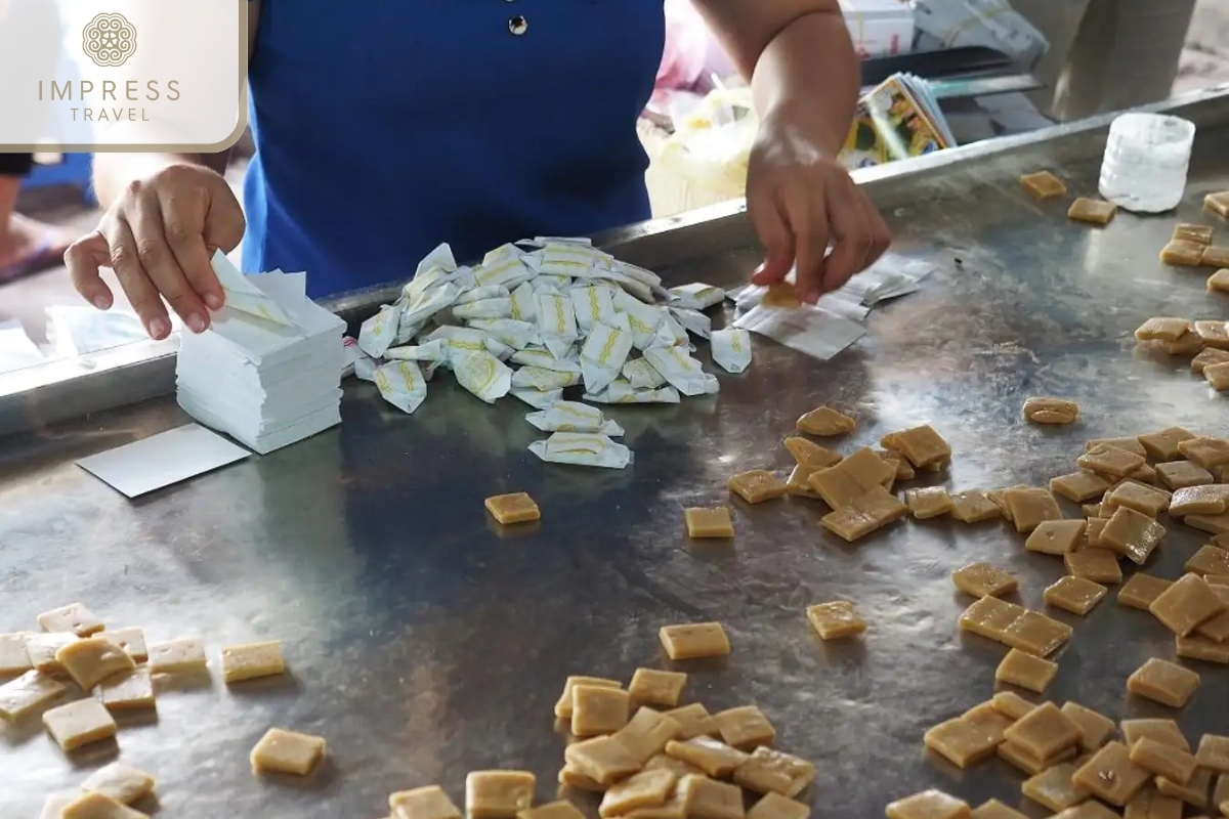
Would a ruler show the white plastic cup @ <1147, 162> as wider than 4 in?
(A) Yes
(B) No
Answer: (B) No
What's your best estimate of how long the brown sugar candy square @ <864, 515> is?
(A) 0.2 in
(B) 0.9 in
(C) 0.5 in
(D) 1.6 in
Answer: (D) 1.6 in
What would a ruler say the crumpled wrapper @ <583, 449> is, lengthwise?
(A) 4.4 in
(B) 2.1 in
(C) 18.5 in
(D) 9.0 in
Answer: (B) 2.1 in
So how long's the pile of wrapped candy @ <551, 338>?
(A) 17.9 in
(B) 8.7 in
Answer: (B) 8.7 in
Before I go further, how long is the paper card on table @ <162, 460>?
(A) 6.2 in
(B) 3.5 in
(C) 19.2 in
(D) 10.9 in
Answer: (B) 3.5 in
